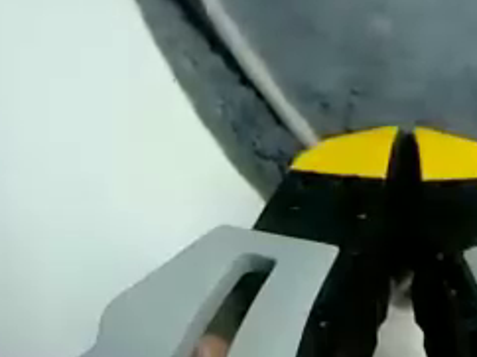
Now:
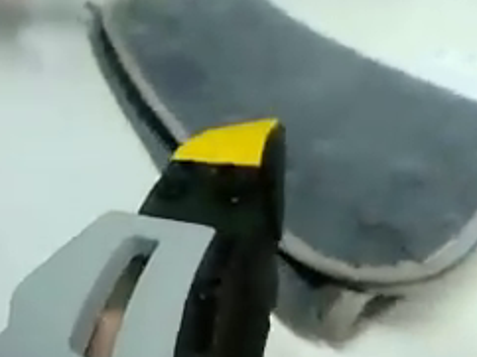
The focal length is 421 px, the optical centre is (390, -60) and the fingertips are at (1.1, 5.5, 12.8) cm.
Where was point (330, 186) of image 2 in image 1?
[396, 73]
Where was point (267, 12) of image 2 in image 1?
out of view
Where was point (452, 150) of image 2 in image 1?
out of view
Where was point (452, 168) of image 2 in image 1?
out of view
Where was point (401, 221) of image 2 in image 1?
out of view
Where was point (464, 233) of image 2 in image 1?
out of view
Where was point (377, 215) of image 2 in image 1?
[461, 124]
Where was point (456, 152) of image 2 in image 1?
out of view
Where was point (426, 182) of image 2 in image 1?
out of view
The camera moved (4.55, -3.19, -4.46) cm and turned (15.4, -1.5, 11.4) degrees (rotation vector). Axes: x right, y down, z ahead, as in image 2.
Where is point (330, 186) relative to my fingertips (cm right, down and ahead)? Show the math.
In image 1: (396, 73)
Lens distortion: too large to triangulate
Depth by eye ≈ 16.2 cm
Right of the camera ≈ -2.7 cm
Down from the camera ≈ 10.9 cm
From the fingertips = (right, down, depth) - fingertips = (-2.7, 10.9, 16.2) - (1.1, 5.5, 12.8) = (-3.8, 5.4, 3.4) cm
Would closing now pinch that exact spot? no
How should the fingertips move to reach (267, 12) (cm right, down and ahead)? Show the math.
In image 1: out of view, so can't triangulate
Depth by eye ≈ 34.7 cm
Right of the camera ≈ -10.6 cm
Down from the camera ≈ 6.3 cm
From the fingertips = (right, down, depth) - fingertips = (-10.6, 6.3, 34.7) - (1.1, 5.5, 12.8) = (-11.7, 0.8, 21.9) cm
Would closing now pinch that exact spot? no
